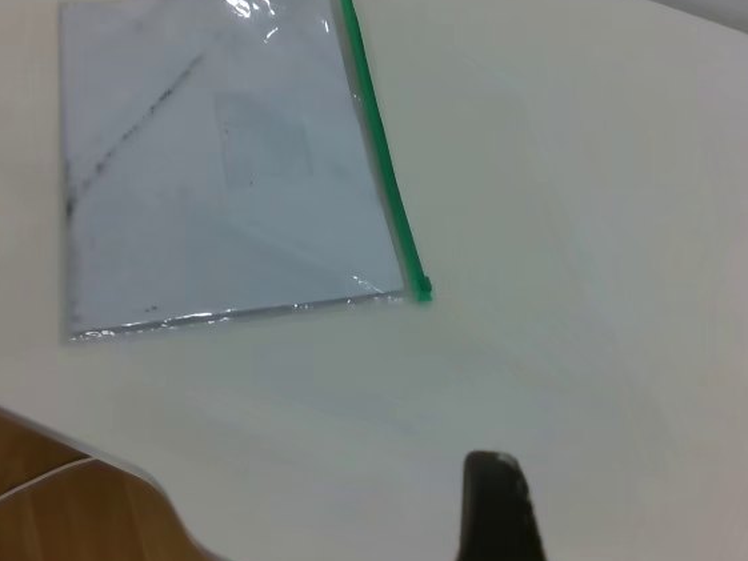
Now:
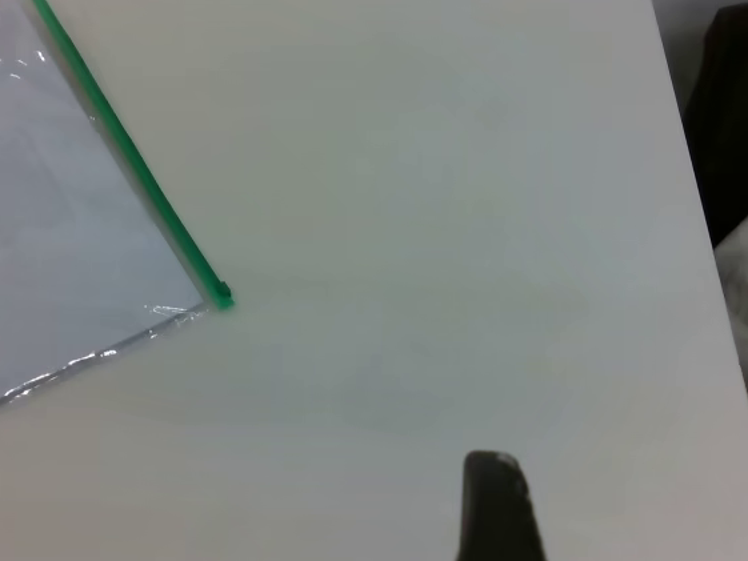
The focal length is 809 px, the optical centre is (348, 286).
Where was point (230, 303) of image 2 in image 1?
[427, 297]
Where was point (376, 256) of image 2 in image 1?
[581, 300]
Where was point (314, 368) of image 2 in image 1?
[488, 385]
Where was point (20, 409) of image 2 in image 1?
[220, 332]
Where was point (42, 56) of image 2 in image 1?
[327, 27]
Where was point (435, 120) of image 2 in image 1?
[681, 186]
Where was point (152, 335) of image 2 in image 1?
[350, 304]
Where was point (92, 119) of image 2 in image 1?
[354, 96]
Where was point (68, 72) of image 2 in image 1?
[346, 49]
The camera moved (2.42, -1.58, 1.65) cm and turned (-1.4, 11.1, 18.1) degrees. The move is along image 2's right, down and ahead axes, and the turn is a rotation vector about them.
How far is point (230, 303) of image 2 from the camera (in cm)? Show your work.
In image 1: (427, 297)
Lens distortion: small
Without the rotation = (427, 297) rotated by (1.4, -11.1, -18.1) degrees = (269, 277)
Disparity in x = 269 - 230 = 39 px
Pixels from centre = 269 - 348 = -79 px
Depth = (focal length * move right - pixels from centre * move ahead) / disparity = (809 * 2.42 - (-79) * 1.65) / 39 = (1957.78 - (-130.35)) / 39 = 2088.13 / 39 = 53.5 cm
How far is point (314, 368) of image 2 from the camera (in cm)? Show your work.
In image 1: (488, 385)
Lens distortion: small
Without the rotation = (488, 385) rotated by (1.4, -11.1, -18.1) degrees = (352, 341)
Disparity in x = 352 - 314 = 38 px
Pixels from centre = 352 - 348 = 4 px
Depth = (focal length * move right - pixels from centre * move ahead) / disparity = (809 * 2.42 - 4 * 1.65) / 38 = (1957.78 - 6.6) / 38 = 1951.18 / 38 = 51.3 cm
